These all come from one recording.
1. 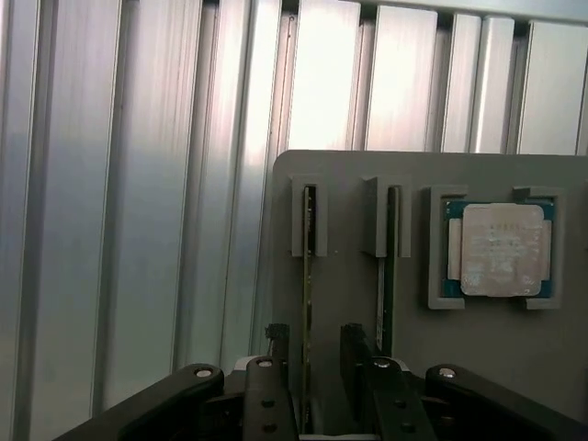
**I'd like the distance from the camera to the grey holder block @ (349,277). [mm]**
I'd say 175 mm.

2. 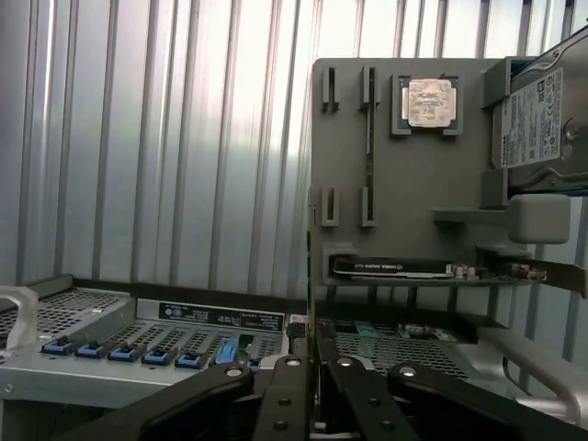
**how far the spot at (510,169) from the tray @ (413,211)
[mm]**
About 86 mm, straight-line.

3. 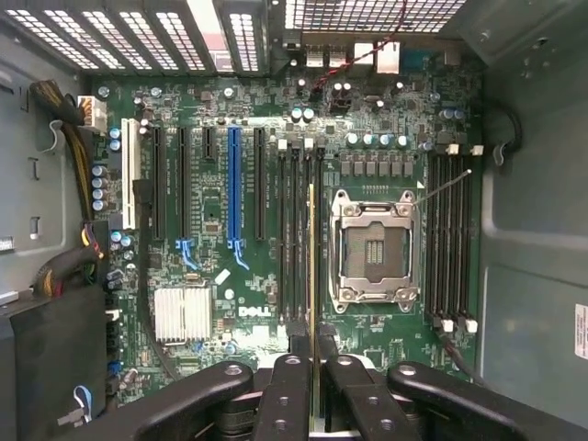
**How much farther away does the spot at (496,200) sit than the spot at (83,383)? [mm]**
About 52 mm.

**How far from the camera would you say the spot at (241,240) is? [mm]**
Around 298 mm.

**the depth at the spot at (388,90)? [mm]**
Its depth is about 299 mm.

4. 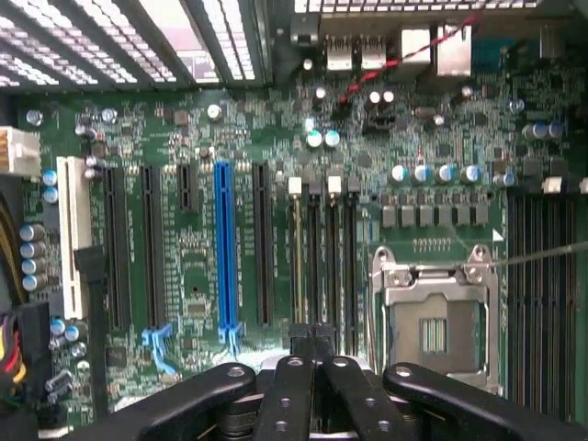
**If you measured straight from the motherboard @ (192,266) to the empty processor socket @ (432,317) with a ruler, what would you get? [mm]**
I get 139 mm.

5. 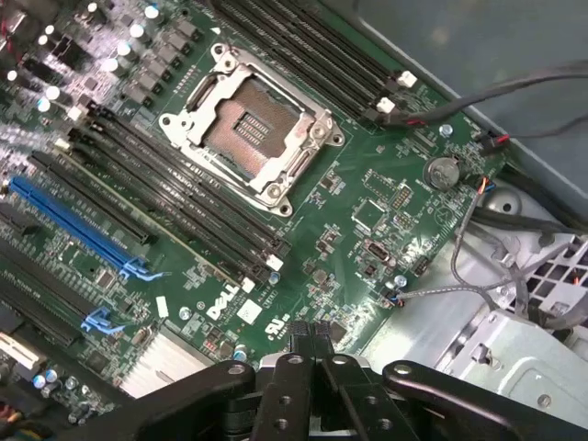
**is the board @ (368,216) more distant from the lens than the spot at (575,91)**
yes

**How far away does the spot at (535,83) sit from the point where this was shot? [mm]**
It's 145 mm away.

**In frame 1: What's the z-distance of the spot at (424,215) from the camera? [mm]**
The spot at (424,215) sits about 173 mm away.

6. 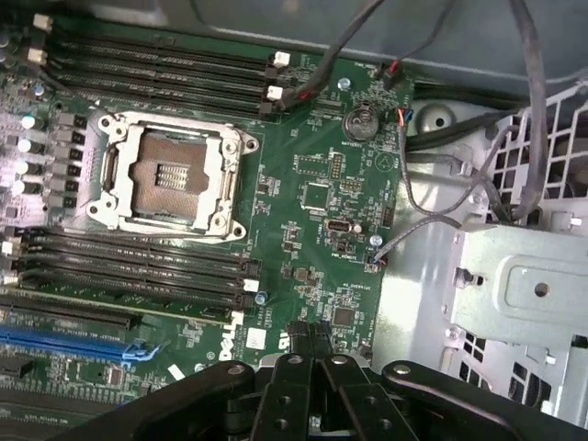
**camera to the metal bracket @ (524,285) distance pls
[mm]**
Its depth is about 151 mm.

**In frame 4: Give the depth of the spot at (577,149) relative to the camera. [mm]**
About 205 mm.

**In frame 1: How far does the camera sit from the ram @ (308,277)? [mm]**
Maybe 165 mm.

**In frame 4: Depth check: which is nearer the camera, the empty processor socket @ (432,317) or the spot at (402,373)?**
Should be the spot at (402,373).

